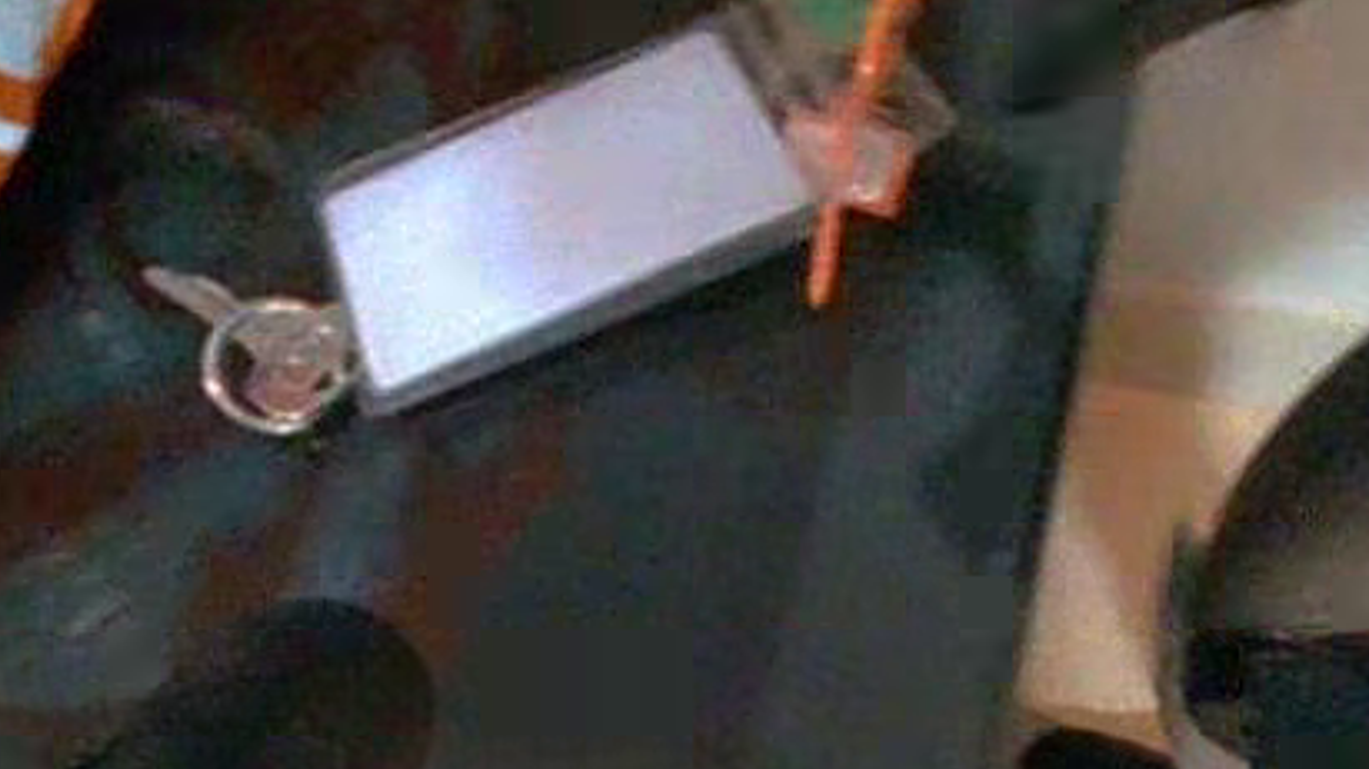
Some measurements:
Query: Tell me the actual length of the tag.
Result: About 8.5 centimeters.
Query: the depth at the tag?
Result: About 24.0 centimeters.
